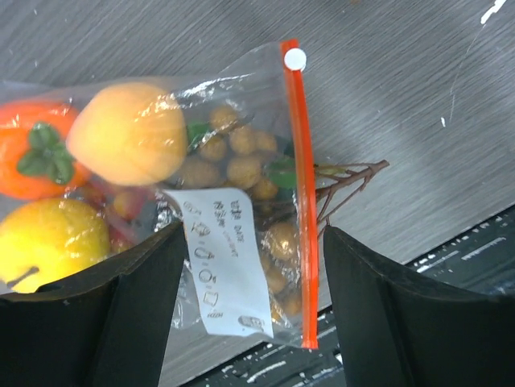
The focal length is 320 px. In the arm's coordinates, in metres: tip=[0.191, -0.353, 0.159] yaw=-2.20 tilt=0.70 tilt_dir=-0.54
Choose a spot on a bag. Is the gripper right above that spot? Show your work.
Bag: at (108, 163)
Where the gripper would land: (261, 197)
Offset right in the image ~ -0.107 m
Offset up in the image ~ 0.023 m
Image right, in the arm's axes = (cos(yaw), sin(yaw)) = (cos(-2.20), sin(-2.20)) = (-0.589, -0.808)
Image up, in the arm's axes = (-sin(yaw), cos(yaw)) = (0.808, -0.589)
Move = offset right * image right + offset up * image up = -0.107 * (-0.589, -0.808) + 0.023 * (0.808, -0.589) = (0.082, 0.073) m
Target = tip + move = (0.191, -0.353) + (0.082, 0.073) = (0.273, -0.280) m
Length of the move = sqrt(0.082**2 + 0.073**2) = 0.110 m
Lined up (within 0.02 m)? 0.110 >= 0.02, so no
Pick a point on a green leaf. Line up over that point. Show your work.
Green leaf: at (33, 163)
Where the gripper would land: (261, 197)
Offset right in the image ~ -0.168 m
Offset up in the image ~ 0.021 m
Image right, in the arm's axes = (cos(yaw), sin(yaw)) = (cos(-2.20), sin(-2.20)) = (-0.589, -0.808)
Image up, in the arm's axes = (-sin(yaw), cos(yaw)) = (0.808, -0.589)
Move = offset right * image right + offset up * image up = -0.168 * (-0.589, -0.808) + 0.021 * (0.808, -0.589) = (0.116, 0.123) m
Target = tip + move = (0.191, -0.353) + (0.116, 0.123) = (0.307, -0.230) m
Length of the move = sqrt(0.116**2 + 0.123**2) = 0.169 m
Lined up already (within 0.02 m)? 0.169 >= 0.02, so no
